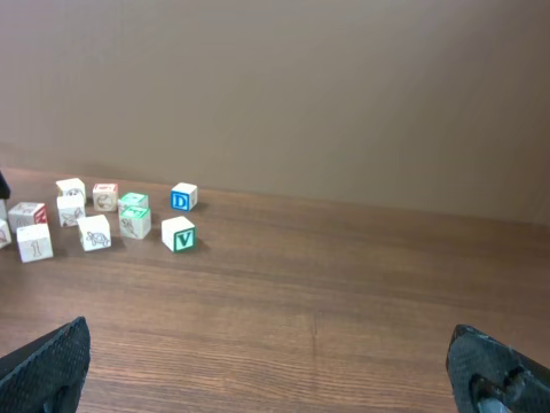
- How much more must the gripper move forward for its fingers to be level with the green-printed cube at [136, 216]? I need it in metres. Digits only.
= 0.333
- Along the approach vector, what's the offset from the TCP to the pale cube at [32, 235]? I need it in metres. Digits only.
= 0.273
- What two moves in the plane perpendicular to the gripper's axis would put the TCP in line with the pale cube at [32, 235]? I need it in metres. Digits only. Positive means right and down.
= (-0.256, 0.123)
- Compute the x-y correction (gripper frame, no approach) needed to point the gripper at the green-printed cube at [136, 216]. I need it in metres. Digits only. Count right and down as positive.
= (-0.164, 0.129)
